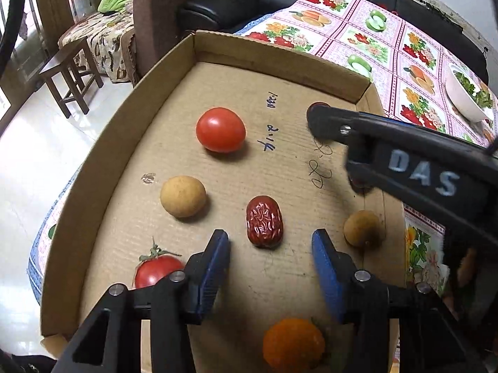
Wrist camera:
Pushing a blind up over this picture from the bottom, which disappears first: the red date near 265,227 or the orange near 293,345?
the orange

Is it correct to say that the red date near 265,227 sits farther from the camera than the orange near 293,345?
yes

